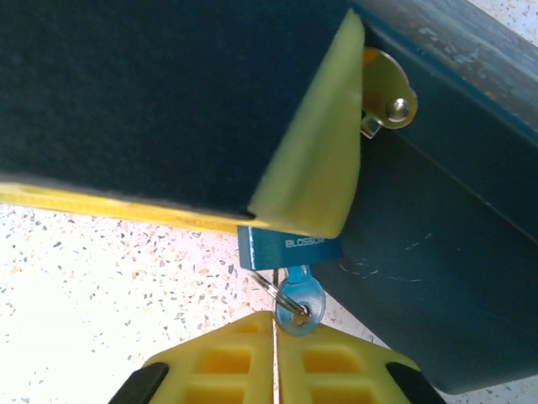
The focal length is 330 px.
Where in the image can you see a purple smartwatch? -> I'd need a view that shows the purple smartwatch, and this one doesn't.
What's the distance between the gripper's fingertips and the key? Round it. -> approx. 2 cm
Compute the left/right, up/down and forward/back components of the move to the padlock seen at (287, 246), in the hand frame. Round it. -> 0 cm to the right, then 3 cm up, then 1 cm back
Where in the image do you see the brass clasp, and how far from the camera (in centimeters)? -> (388, 88), 7 cm
